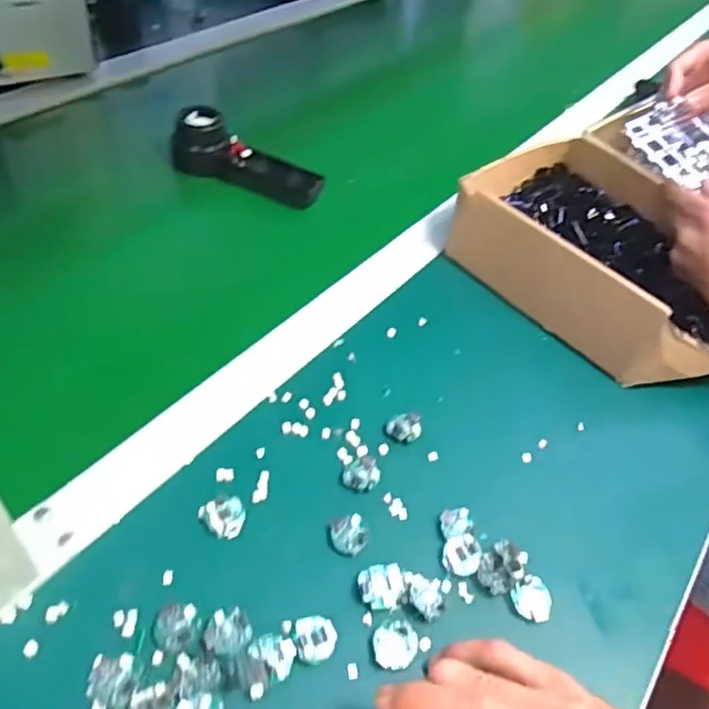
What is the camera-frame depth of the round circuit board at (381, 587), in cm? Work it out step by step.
Edge pixels: (357, 586), (406, 586)
Real span across the view ≈ 2.9 cm
Span in pixels = 406 - 357 = 49 px
Focal length ≈ 630 px
Depth = focal length × real span / span in pixels = 630 × 2.9 / 49 = 37.3 cm
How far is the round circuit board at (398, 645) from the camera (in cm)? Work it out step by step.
Edge pixels: (395, 619), (395, 671)
Real span across the view ≈ 2.9 cm
Span in pixels = 671 - 619 = 52 px
Depth = focal length × real span / span in pixels = 630 × 2.9 / 52 = 35.1 cm
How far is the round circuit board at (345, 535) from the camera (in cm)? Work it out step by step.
Edge pixels: (352, 513), (352, 557)
Real span across the view ≈ 2.8 cm
Span in pixels = 557 - 513 = 44 px
Depth = focal length × real span / span in pixels = 630 × 2.8 / 44 = 40.1 cm
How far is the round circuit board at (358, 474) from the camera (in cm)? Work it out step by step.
Edge pixels: (340, 474), (381, 474)
Real span across the view ≈ 2.8 cm
Span in pixels = 381 - 340 = 41 px
Depth = focal length × real span / span in pixels = 630 × 2.8 / 41 = 43.0 cm
